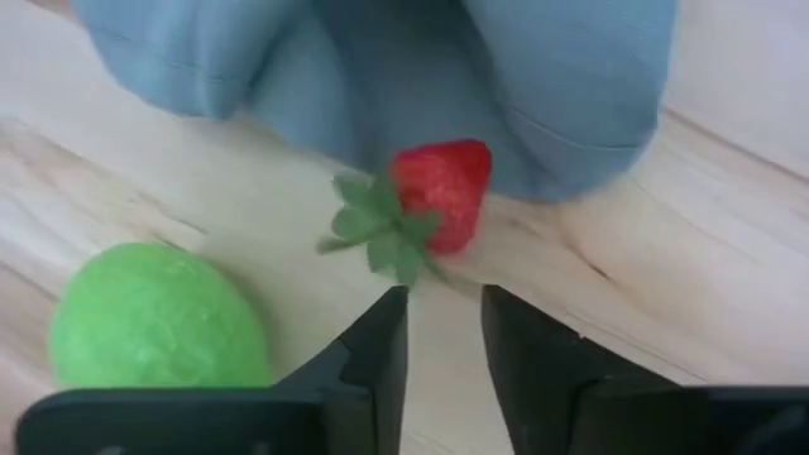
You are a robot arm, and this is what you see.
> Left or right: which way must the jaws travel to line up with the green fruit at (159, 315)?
left
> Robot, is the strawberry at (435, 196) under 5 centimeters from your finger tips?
yes
